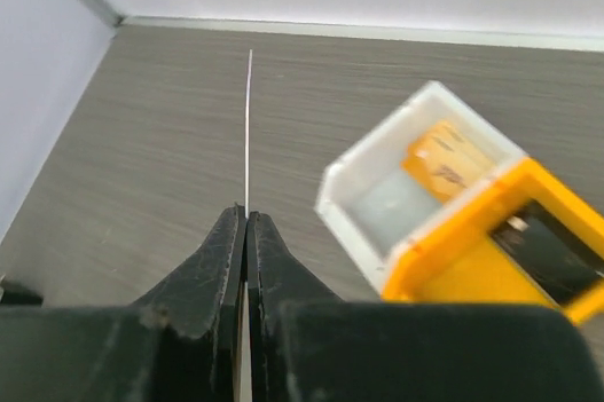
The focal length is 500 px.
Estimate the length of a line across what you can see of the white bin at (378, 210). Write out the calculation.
True size ≈ 18.3 cm
Edges: (340, 242), (477, 114)
Size in pixels = √((477 - 340)² + (242 - 114)²) = 187 px
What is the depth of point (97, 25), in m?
1.001
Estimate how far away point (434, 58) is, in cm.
60.0
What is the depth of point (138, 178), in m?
0.767
